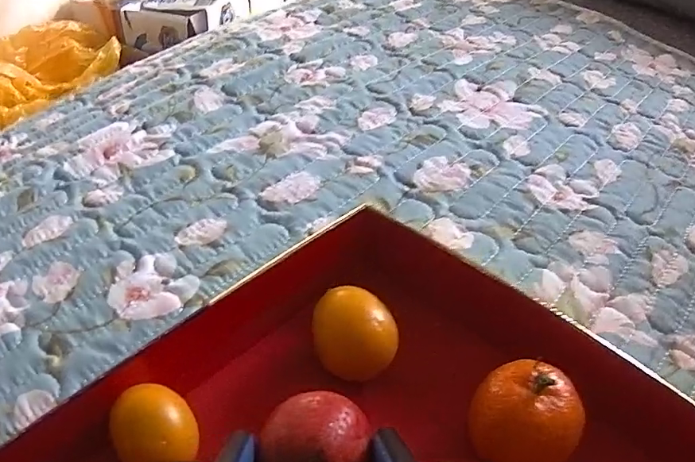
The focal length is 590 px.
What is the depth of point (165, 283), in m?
0.274
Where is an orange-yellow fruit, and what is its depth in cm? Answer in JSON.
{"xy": [355, 329], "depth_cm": 21.9}
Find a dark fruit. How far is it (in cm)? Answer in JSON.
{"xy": [316, 440], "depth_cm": 12.4}
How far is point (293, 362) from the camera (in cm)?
23.7
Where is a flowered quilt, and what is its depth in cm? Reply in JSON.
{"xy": [585, 161], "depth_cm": 33.4}
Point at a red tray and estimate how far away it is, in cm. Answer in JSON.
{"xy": [245, 351], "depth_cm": 24.1}
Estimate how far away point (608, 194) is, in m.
0.309
